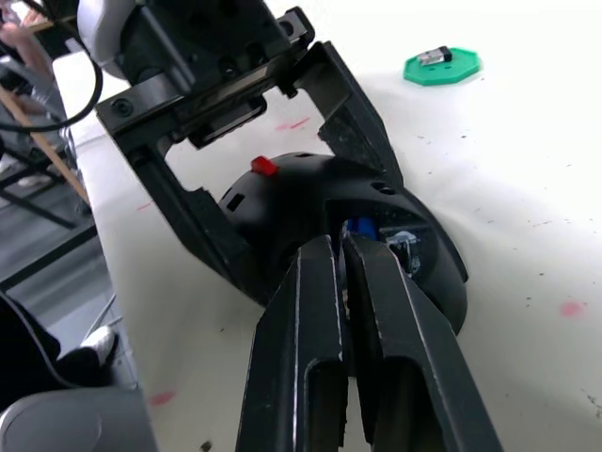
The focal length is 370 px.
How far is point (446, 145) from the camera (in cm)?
17.4
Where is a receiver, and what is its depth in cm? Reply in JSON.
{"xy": [434, 56], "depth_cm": 22.6}
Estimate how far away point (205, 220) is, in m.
0.117
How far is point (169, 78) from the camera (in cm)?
11.2
